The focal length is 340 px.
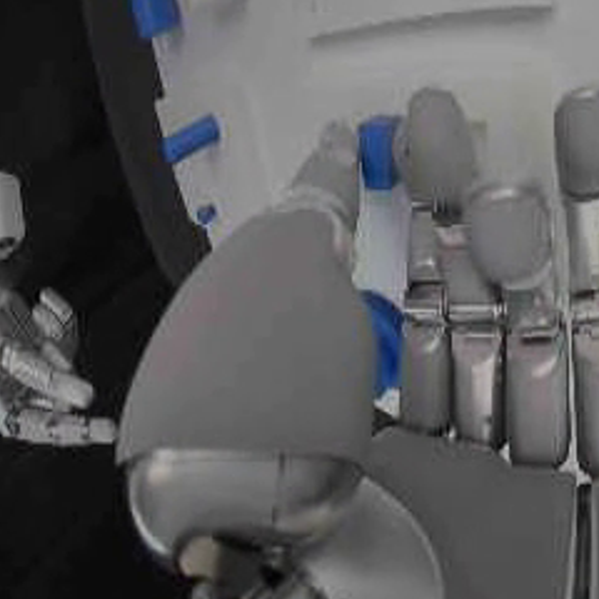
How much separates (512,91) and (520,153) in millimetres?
19

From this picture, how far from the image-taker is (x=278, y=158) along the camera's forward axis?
0.697 feet

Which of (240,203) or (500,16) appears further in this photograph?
(240,203)

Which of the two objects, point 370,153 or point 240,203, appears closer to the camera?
point 370,153

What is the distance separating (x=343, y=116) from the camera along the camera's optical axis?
157mm

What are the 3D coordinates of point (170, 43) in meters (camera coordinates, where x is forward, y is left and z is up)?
(0.261, 0.122, 0.168)

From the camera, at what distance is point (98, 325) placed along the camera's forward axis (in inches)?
45.02

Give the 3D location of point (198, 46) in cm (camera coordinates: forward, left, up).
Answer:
(22.8, 8.4, 14.5)

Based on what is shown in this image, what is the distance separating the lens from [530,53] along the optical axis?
8.2cm

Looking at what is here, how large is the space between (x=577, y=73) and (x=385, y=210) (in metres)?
0.105

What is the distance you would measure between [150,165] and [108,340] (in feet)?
2.590

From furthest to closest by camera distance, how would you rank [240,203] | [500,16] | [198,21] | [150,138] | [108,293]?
[108,293], [150,138], [240,203], [198,21], [500,16]

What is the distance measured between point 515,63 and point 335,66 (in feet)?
0.278

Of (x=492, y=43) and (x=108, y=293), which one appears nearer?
(x=492, y=43)

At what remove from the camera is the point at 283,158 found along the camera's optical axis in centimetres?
20.8

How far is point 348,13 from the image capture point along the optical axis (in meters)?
0.122

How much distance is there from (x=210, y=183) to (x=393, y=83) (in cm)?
21.4

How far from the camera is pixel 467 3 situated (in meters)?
0.086

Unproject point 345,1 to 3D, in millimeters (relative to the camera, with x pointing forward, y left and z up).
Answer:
(120, -14, 98)

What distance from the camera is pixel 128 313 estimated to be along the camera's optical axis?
117.7cm

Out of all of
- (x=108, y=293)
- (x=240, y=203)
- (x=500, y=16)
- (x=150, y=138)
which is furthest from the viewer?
(x=108, y=293)

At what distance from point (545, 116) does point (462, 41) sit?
0.037m

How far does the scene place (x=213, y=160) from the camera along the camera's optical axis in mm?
281
